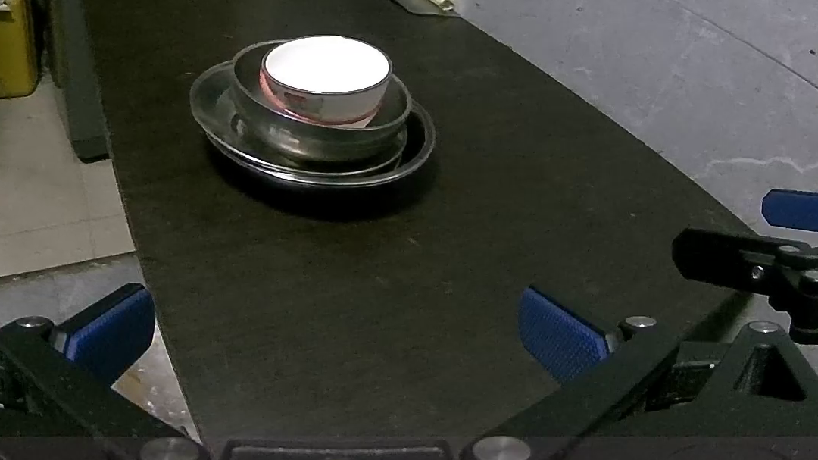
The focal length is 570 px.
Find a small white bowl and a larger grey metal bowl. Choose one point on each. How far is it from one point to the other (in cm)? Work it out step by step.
Small white bowl: at (328, 79), depth ≈ 36.4 cm
Larger grey metal bowl: at (302, 141), depth ≈ 35.4 cm
Gap in the image plane ≈ 4.3 cm
Depth gap = 36.4 - 35.4 = 1.0 cm
Total distance = sqrt(gap in the image plane^2 + depth gap^2) = sqrt(4.3^2 + 1.0^2) = 4.4 cm
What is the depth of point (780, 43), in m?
0.374
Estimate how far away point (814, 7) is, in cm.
33.8
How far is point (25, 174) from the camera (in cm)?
140.1
